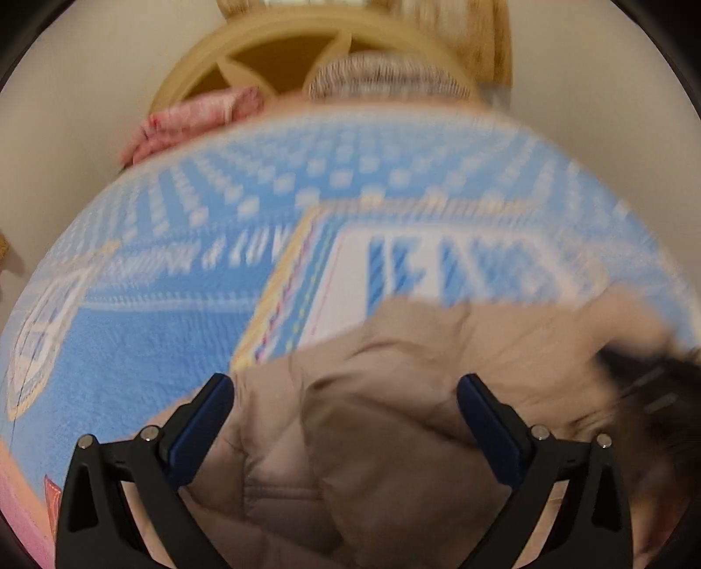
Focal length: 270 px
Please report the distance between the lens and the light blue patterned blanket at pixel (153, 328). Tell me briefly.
About 17.8 centimetres.
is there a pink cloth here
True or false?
true
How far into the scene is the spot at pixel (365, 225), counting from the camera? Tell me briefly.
23.3 centimetres from the camera.
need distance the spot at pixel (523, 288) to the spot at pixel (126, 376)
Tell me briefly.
It comes to 30.8 centimetres.
